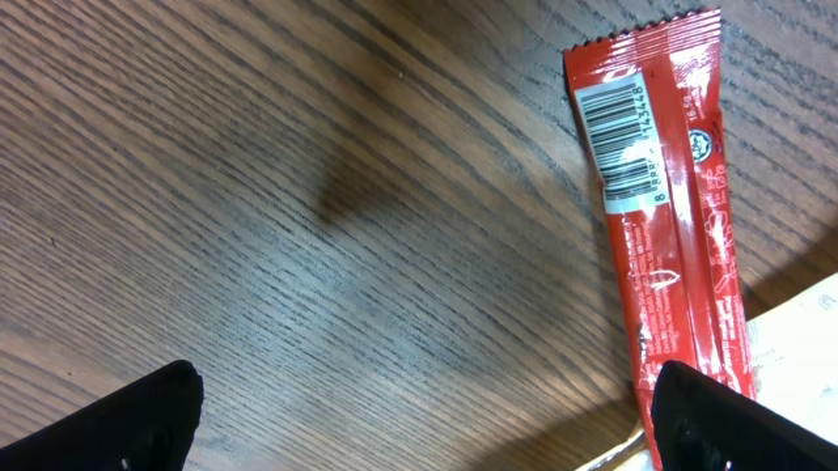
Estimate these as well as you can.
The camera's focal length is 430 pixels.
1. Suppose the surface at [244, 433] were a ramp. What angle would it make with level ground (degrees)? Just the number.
0
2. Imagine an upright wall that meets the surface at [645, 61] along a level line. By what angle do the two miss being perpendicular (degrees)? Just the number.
15
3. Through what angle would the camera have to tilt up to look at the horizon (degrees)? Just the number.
68
